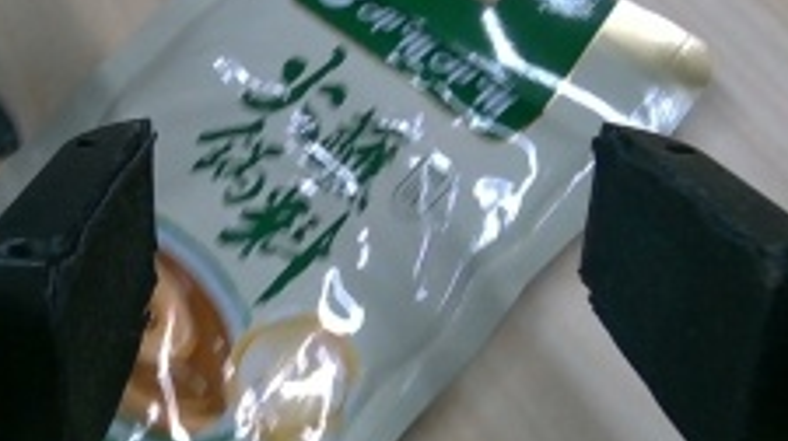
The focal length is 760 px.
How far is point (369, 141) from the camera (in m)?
0.185
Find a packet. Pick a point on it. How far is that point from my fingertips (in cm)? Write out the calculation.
Where the fingertips would meet: at (356, 159), depth ≈ 11.2 cm
Packet: at (383, 71), depth ≈ 19.3 cm
Forward = object depth - fingertip depth = 19.3 - 11.2 = 8.1 cm
Right of the fingertips ≈ 1.3 cm
Down from the fingertips ≈ -1.7 cm
Total distance = √(forward² + right² + down²) = √(8.1² + 1.3² + (-1.7)²) = 8.4 cm
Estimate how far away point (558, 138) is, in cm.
18.1
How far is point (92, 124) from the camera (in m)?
0.216
